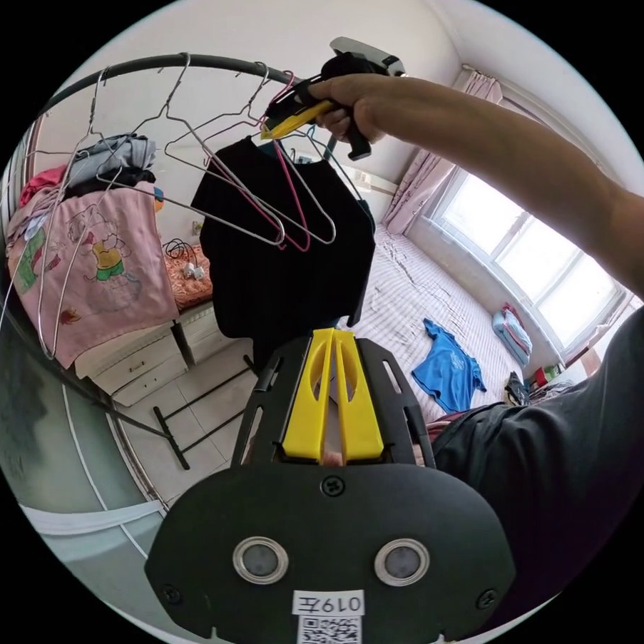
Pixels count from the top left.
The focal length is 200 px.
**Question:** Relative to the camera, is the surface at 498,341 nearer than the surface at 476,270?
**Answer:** Yes

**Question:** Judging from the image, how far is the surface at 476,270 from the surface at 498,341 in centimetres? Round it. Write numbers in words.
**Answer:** One hundred fifteen centimetres

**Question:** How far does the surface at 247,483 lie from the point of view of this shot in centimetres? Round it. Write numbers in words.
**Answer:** Five centimetres

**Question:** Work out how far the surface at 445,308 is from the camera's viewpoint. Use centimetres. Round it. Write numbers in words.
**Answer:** Two hundred six centimetres

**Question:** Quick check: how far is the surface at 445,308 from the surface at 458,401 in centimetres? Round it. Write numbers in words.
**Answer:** One hundred nineteen centimetres

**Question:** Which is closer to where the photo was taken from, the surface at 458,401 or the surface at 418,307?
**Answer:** The surface at 458,401

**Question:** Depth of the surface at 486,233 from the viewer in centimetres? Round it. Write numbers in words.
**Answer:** Two hundred thirty centimetres

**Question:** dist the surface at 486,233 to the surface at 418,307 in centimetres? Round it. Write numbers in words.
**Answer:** Two hundred three centimetres

